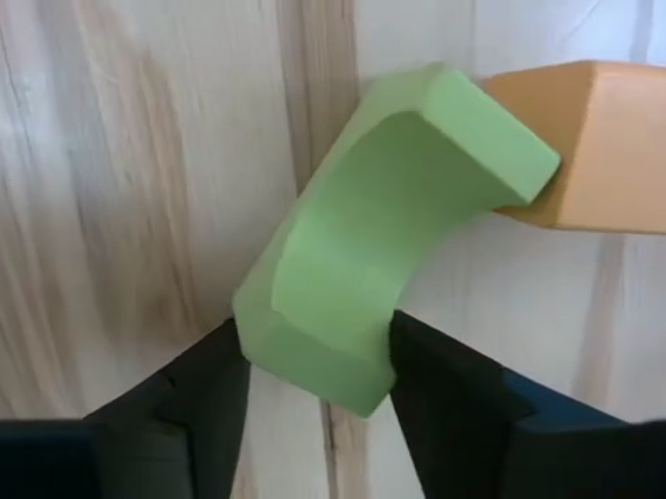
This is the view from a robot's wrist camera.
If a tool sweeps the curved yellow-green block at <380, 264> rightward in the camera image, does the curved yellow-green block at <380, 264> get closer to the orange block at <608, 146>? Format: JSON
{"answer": "yes"}

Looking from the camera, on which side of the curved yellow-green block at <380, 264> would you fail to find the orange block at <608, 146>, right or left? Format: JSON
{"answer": "left"}

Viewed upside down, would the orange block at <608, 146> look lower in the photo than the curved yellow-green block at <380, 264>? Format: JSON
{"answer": "yes"}

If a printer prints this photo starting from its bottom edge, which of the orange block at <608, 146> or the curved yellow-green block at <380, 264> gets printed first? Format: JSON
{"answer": "the curved yellow-green block"}

